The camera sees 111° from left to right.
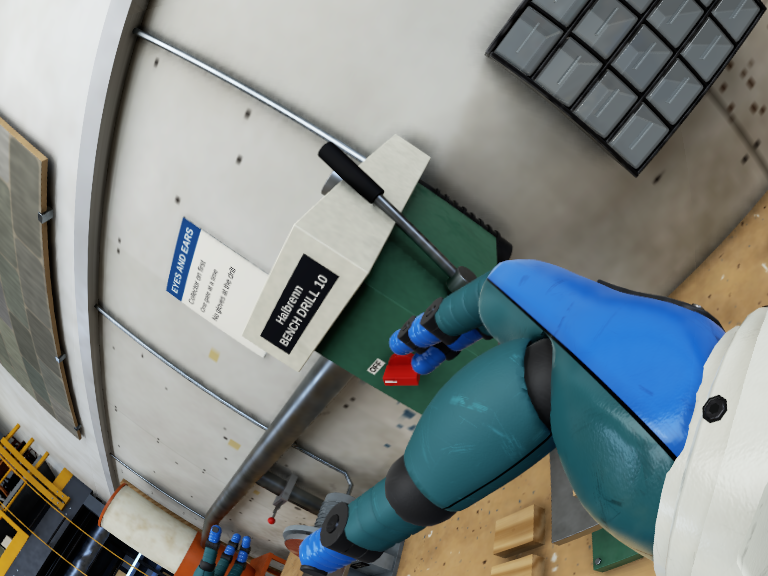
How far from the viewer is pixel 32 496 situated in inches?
151.08

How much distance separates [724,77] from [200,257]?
1.313 meters

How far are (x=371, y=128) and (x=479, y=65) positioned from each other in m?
0.243

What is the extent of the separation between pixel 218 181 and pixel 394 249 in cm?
62.7

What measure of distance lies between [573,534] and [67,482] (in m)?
5.572

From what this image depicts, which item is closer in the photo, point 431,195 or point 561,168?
point 431,195

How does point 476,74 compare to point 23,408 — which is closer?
point 476,74

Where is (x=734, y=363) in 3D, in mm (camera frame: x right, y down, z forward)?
(49, 11, 40)

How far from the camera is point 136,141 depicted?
34.04 inches

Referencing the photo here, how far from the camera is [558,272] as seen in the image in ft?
0.341

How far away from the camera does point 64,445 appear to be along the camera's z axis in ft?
9.245

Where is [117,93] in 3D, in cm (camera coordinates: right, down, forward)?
(-69.0, -50.3, 77.9)

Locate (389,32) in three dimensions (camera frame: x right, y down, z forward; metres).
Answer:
(0.010, -0.469, 0.626)

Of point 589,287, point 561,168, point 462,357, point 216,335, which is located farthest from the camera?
point 216,335

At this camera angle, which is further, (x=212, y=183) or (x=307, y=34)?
(x=212, y=183)

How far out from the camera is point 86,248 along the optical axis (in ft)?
3.441

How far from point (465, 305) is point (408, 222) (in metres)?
0.306

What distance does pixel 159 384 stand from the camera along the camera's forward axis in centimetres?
145.4

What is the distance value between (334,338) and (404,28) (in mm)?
567

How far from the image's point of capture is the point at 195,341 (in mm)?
1221

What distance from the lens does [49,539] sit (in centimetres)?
270.6

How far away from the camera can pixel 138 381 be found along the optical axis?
4.930 ft

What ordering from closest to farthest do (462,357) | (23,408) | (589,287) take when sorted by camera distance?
(589,287) < (462,357) < (23,408)
